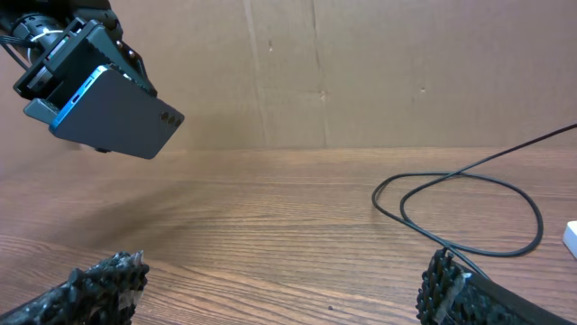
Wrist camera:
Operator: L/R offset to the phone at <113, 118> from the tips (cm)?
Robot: 17.0 cm to the left
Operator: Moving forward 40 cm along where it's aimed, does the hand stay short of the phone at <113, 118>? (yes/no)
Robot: no
